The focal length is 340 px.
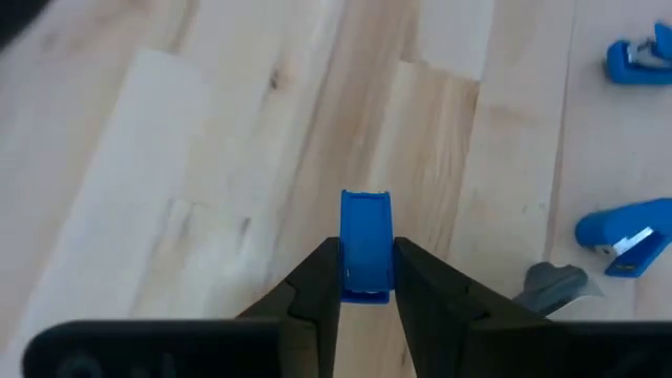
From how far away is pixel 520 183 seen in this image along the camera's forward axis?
0.539 feet

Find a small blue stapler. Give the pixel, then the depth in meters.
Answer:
(365,247), 0.107 meters

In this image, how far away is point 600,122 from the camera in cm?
17.2

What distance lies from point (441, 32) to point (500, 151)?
0.071 m

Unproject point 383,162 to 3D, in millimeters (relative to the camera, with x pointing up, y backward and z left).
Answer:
(15, -165, -22)

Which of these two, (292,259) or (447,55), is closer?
(292,259)

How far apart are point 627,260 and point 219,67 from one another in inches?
8.34

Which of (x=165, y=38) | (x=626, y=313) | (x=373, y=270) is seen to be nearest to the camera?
(x=373, y=270)

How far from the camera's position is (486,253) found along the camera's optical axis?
0.157 meters

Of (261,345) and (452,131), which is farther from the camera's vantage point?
(452,131)

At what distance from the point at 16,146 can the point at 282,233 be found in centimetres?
13.5

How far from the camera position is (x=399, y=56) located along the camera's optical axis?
17.7cm

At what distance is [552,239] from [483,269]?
37 millimetres

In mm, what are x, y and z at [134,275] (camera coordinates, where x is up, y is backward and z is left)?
(-37, -150, 91)

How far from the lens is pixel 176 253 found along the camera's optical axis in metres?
0.153

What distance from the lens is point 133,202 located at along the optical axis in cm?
15.7

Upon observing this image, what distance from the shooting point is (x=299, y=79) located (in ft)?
0.565

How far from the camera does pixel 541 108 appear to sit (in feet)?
0.567
